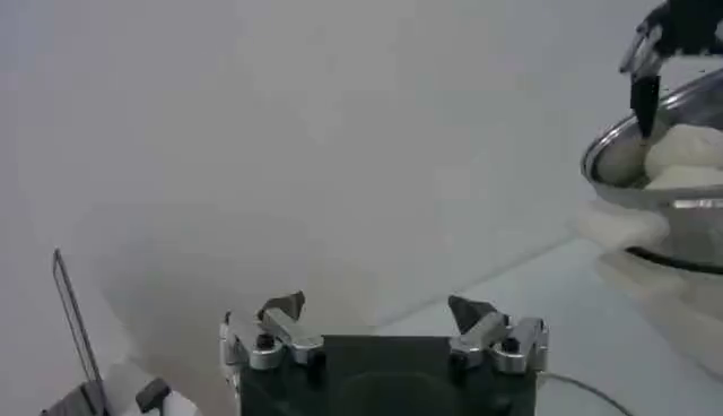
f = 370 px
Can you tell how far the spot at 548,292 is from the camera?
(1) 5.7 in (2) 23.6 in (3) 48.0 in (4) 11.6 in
(2)
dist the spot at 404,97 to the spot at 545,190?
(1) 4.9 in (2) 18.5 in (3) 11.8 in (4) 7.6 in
(3)
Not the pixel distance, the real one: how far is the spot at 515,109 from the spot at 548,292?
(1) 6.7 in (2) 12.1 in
(2)
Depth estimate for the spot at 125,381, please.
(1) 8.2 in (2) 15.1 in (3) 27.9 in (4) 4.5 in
(3)
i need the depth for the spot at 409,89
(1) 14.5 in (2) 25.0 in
(2)
